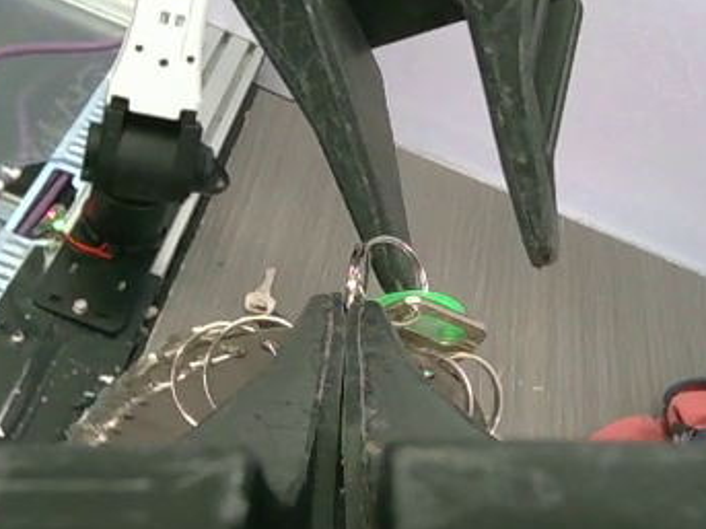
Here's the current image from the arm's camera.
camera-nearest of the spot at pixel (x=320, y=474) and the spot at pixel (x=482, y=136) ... spot at pixel (x=320, y=474)
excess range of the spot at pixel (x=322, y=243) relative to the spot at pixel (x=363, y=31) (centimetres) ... 53.2
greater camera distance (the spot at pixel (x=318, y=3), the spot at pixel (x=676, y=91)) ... spot at pixel (x=676, y=91)
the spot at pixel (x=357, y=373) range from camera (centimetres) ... 10.6
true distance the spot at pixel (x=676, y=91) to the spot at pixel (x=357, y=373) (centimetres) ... 82.0
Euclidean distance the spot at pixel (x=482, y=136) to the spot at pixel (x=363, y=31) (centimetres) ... 71.9
